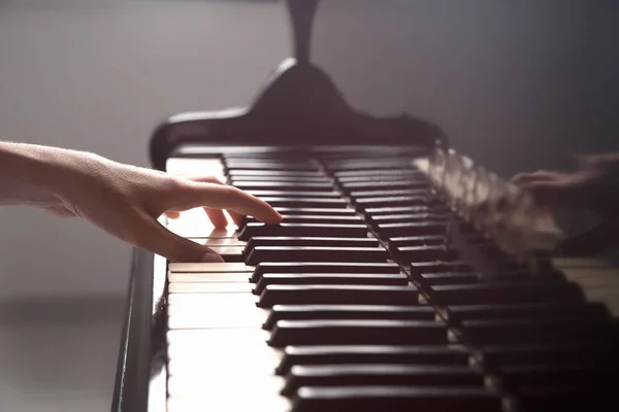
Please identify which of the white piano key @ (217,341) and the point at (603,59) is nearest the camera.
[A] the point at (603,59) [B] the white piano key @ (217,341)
[A] the point at (603,59)
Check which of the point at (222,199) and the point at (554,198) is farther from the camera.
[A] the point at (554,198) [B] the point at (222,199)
[B] the point at (222,199)
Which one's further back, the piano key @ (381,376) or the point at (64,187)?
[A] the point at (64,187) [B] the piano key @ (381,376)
[A] the point at (64,187)
